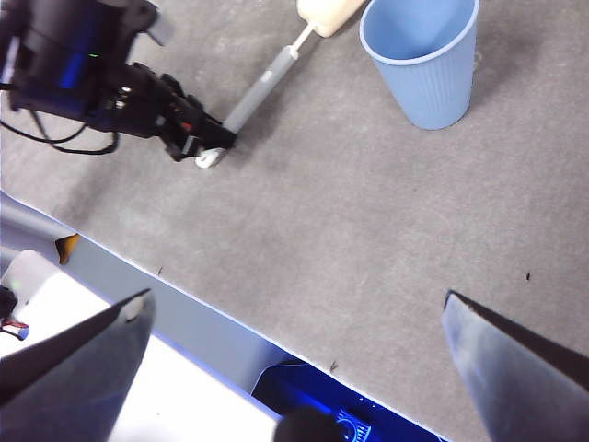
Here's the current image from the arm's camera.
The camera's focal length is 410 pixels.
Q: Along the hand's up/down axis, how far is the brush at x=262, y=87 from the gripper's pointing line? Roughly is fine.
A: Up by 42 mm.
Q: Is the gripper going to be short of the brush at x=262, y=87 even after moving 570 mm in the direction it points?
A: No.
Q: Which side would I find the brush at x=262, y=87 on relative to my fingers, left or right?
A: Left.
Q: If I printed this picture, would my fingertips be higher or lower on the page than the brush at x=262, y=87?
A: Lower.
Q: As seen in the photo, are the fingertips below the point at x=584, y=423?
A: No.
